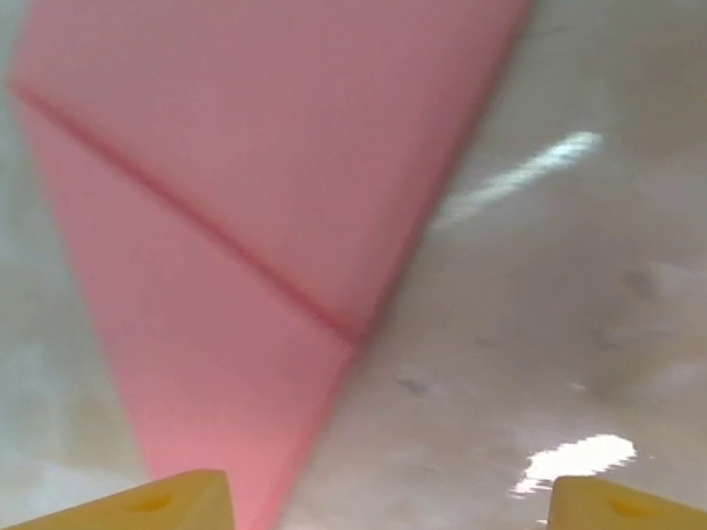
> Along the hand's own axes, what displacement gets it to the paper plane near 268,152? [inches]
1.0 inches left / 1.5 inches up / 2.1 inches forward
